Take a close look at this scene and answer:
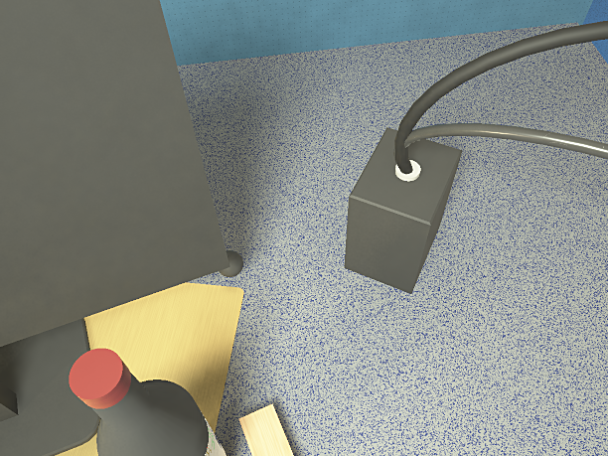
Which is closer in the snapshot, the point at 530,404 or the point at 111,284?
the point at 111,284

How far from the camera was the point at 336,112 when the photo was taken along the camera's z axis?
0.86 metres

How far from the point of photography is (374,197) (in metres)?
0.57

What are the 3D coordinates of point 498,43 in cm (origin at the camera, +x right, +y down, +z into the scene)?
(34.1, -32.4, 95.4)

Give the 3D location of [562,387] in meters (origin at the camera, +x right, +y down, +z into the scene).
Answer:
(0.285, 0.176, 0.598)

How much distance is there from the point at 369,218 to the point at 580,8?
674 mm

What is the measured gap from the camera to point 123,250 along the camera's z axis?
48.6 centimetres

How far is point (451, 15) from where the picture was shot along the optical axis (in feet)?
3.07

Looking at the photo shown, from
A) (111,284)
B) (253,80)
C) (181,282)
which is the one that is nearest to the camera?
(111,284)

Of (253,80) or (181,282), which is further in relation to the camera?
(253,80)

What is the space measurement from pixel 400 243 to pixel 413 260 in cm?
2.9

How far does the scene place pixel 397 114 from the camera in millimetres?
856

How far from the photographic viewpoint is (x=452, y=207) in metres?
0.75

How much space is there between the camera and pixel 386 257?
0.63 m

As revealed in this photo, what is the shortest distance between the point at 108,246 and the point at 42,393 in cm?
23.9

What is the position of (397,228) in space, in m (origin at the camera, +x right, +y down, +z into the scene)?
(0.100, 0.000, 0.578)

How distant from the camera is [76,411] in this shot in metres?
0.59

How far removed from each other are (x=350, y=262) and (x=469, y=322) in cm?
15.9

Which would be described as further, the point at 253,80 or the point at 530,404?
the point at 253,80

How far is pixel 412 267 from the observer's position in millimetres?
623

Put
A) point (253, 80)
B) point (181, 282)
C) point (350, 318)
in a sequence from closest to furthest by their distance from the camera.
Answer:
point (181, 282), point (350, 318), point (253, 80)

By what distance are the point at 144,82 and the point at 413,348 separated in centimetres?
42.6

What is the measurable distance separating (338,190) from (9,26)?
1.695 feet
